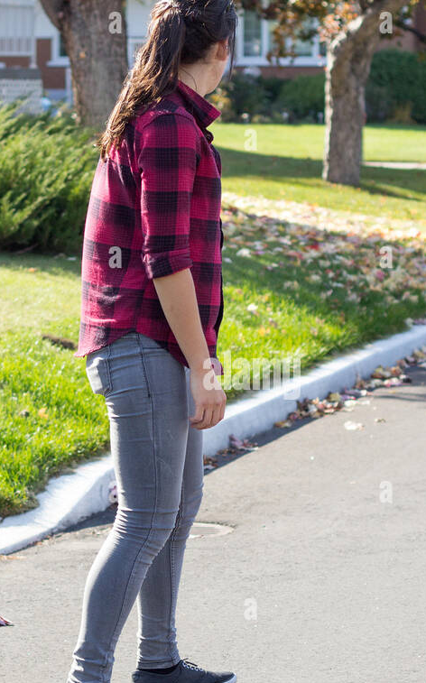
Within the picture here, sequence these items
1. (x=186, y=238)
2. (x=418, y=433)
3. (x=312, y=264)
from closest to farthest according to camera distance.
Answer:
(x=186, y=238) < (x=418, y=433) < (x=312, y=264)

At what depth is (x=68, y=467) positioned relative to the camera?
753 centimetres

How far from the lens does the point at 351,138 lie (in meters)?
23.4

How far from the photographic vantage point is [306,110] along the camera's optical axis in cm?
4492

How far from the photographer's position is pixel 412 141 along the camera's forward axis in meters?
39.9

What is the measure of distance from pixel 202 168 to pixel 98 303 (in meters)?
0.47

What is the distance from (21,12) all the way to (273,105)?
696 inches

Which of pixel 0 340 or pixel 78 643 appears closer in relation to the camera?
pixel 78 643

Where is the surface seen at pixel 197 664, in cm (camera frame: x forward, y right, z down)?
(500, -5, 110)

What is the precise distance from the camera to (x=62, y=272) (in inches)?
457

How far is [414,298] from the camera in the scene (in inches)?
513

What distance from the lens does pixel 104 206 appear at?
13.5ft

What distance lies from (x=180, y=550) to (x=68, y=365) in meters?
4.39

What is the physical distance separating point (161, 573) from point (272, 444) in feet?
14.0

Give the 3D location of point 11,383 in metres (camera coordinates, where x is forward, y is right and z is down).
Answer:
(8.25, -1.12, 0.24)

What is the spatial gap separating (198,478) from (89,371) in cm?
50

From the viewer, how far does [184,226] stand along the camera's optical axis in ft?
13.0

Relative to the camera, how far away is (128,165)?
405 centimetres

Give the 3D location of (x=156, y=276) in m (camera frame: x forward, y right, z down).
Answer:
(3.95, -0.15, -0.17)

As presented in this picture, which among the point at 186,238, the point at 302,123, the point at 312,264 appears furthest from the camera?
the point at 302,123

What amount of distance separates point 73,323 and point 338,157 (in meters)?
14.3

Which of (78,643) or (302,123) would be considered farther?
(302,123)

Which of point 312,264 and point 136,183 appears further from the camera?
point 312,264
